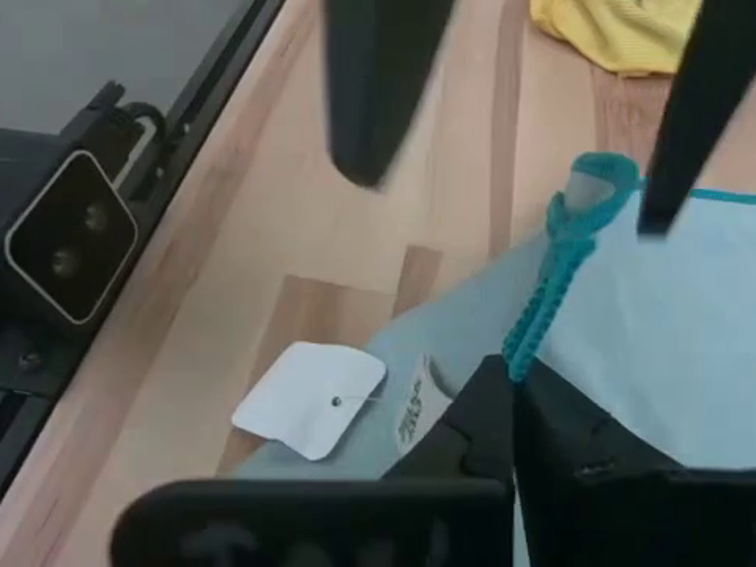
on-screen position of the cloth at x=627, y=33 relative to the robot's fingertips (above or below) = above
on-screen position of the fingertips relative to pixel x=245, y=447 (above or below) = above
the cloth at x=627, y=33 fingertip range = 28 centimeters
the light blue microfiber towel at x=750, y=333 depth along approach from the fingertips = 11 centimeters
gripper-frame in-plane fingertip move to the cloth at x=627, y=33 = 10 centimeters right, 9 centimeters up
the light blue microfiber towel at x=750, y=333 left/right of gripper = right
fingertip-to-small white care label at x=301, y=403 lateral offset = 6 centimeters left
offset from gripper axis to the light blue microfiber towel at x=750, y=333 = 12 centimeters right, 4 centimeters down
